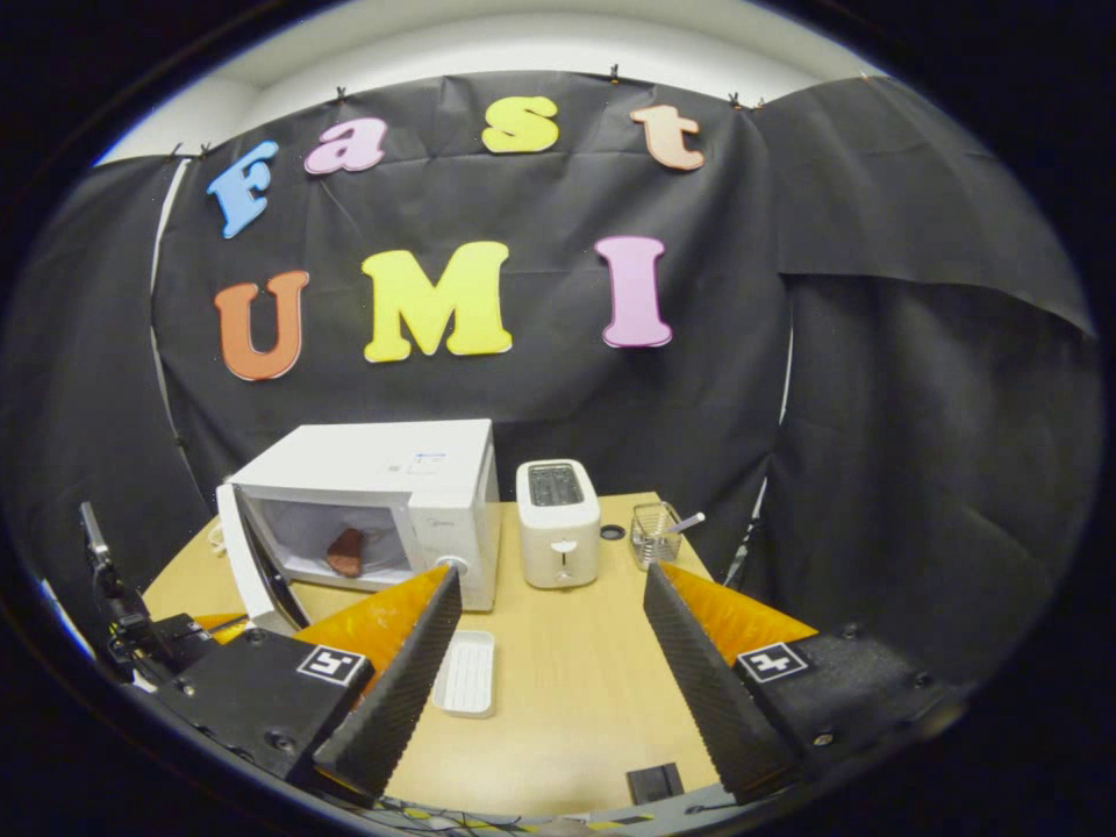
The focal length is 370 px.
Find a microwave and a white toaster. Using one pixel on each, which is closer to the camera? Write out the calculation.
Microwave: pixel (391, 480), depth ≈ 47.5 cm
White toaster: pixel (557, 495), depth ≈ 61.1 cm
Depths: 47.5 < 61.1
Answer: microwave
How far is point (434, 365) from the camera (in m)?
0.859
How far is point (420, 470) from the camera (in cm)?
51.0
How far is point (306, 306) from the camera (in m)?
0.756
